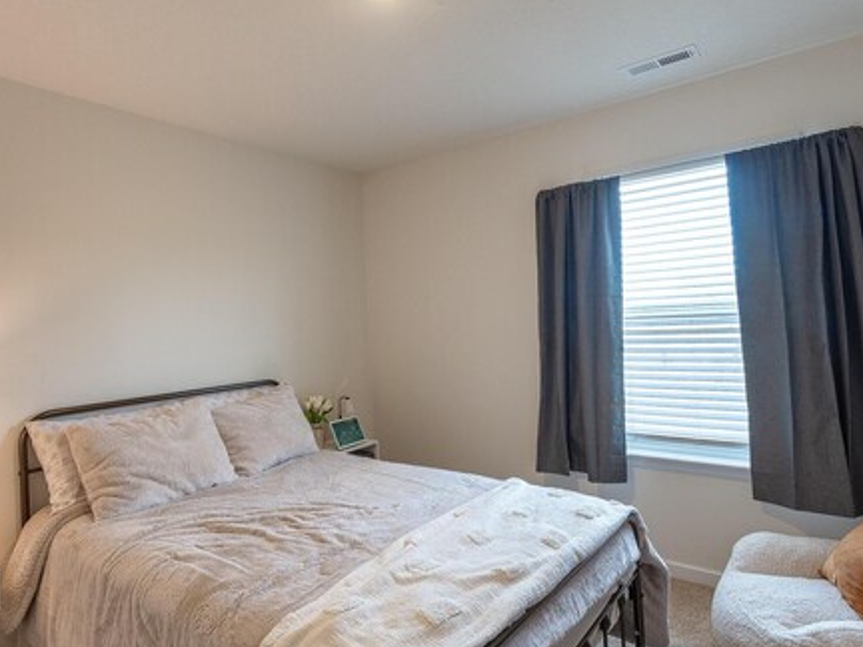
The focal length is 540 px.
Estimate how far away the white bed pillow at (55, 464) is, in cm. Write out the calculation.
Edges: (50, 420), (61, 510)
True size: about 37.7 cm
Size in pixels = sqrt((61 - 50)^2 + (510 - 420)^2) = 91 px
Distance = focal length * true size / size in pixels = 540 * 37.7 / 91 = 223.7 cm
